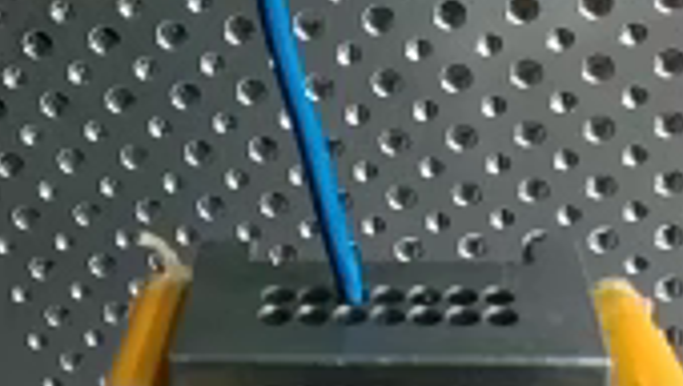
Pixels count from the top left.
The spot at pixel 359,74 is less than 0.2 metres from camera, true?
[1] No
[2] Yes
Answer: 1
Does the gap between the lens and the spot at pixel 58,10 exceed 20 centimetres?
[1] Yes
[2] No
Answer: 1
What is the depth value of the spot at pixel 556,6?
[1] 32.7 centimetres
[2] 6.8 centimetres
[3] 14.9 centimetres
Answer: 1
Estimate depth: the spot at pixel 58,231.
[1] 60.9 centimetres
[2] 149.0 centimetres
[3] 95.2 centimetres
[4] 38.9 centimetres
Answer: 4
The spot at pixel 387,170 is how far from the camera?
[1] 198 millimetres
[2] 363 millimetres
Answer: 2
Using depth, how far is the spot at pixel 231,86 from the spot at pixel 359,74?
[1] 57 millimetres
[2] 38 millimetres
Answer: 2
